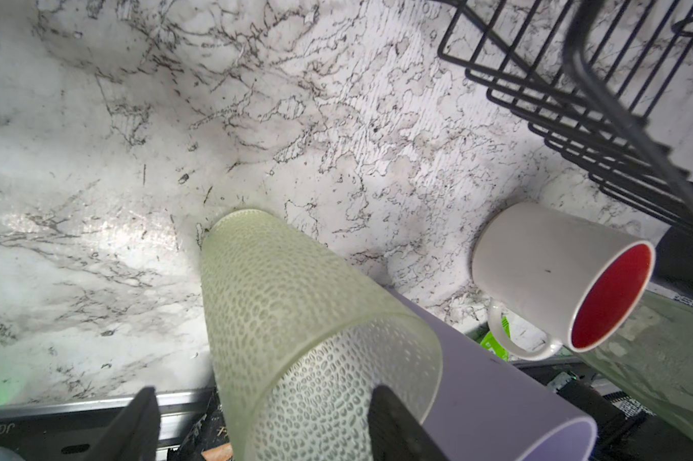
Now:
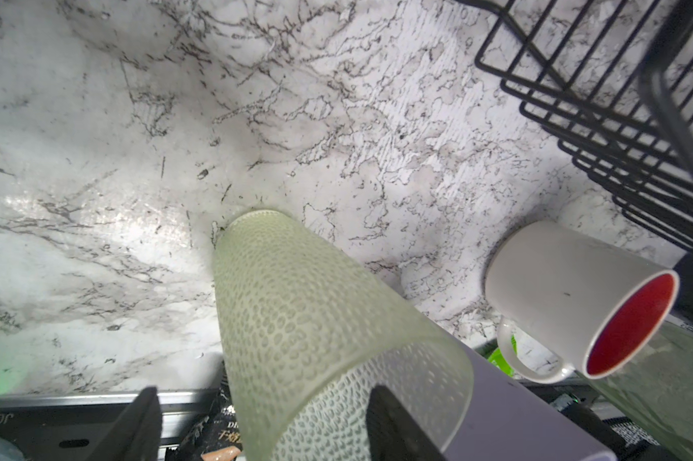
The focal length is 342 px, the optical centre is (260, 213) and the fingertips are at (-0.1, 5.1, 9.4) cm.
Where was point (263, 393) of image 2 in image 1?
[240, 377]
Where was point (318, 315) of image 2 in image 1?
[289, 301]
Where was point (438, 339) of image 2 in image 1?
[401, 315]
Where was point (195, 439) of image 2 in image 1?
[195, 437]
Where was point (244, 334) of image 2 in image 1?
[225, 325]
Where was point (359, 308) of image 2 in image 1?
[326, 291]
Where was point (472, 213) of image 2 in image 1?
[452, 199]
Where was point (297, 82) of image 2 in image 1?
[268, 84]
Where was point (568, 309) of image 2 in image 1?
[551, 285]
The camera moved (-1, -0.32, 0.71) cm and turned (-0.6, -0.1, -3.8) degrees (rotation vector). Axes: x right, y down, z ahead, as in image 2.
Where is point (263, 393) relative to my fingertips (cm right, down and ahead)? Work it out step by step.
Match in image 1: (240, 377)
Lens distortion: small
Without the rotation = (240, 377) rotated by (0.6, 0.1, 3.8) degrees = (230, 371)
Disparity in x = 230 − 263 = -33 px
Pixels from centre = 230 − 260 = -30 px
Depth = (focal length × move right − pixels from centre × move ahead) / disparity = (342 × (-1) − (-30) × 0.71) / (-33) = (-342 − (-21.3)) / (-33) = -320.7 / (-33) = 9.7 cm
Right of the camera ≈ 0.1 cm
Down from the camera ≈ 4.8 cm
From the fingertips = (right, down, depth) − fingertips = (0.1, 4.8, 9.7) − (-0.1, 5.1, 9.4) = (0.2, -0.3, 0.3) cm
Between the fingers? yes
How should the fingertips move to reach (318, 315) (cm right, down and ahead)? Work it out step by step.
Match in image 1: (289, 301)
Lens distortion: small
Without the rotation = (289, 301) rotated by (0.6, 0.1, 3.8) degrees = (284, 299)
Disparity in x = 284 − 318 = -34 px
Pixels from centre = 284 − 260 = 24 px
Depth = (focal length × move right − pixels from centre × move ahead) / disparity = (342 × (-1) − 24 × 0.71) / (-34) = (-342 − 17.04) / (-34) = -359.04 / (-34) = 10.6 cm
Right of the camera ≈ 1.8 cm
Down from the camera ≈ 3.0 cm
From the fingertips = (right, down, depth) − fingertips = (1.8, 3.0, 10.6) − (-0.1, 5.1, 9.4) = (1.9, -2.1, 1.2) cm
Between the fingers? no
